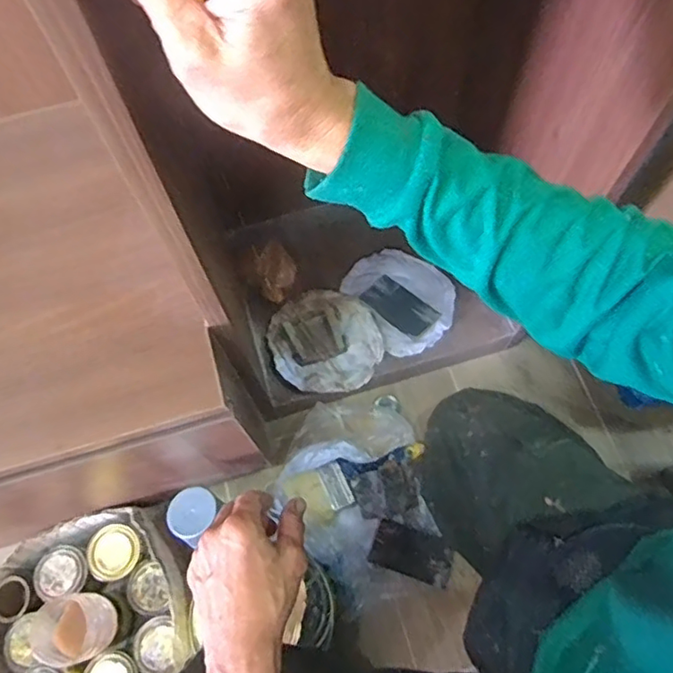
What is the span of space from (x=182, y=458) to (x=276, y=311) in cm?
35.1

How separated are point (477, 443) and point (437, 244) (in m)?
0.50

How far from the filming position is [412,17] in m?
0.77

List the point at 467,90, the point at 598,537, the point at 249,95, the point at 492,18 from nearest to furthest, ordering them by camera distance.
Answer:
the point at 249,95 → the point at 598,537 → the point at 492,18 → the point at 467,90

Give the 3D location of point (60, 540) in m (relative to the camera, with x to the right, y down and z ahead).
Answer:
(-0.412, 0.305, 0.866)

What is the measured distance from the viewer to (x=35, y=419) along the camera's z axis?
1.894 feet

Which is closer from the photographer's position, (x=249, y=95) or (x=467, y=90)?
(x=249, y=95)

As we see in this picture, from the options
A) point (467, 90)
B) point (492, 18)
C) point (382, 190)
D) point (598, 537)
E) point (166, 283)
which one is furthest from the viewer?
point (467, 90)

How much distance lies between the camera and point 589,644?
439 millimetres

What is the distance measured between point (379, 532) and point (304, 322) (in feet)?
1.14

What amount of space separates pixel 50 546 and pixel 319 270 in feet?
1.96

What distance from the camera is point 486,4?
0.74 m

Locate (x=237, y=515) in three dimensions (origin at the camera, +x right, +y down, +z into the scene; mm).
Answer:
(-74, 134, 435)

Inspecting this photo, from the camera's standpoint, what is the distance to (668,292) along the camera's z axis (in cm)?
31.9

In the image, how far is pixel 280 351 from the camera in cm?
94.2

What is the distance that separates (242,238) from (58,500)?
0.47m

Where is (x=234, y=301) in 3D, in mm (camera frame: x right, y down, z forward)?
(-168, -58, 960)

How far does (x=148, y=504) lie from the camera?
862mm

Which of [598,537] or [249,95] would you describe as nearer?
[249,95]

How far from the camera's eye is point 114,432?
56.4 cm

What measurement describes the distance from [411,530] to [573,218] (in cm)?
66.1

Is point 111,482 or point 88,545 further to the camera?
point 88,545

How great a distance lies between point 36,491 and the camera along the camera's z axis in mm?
750
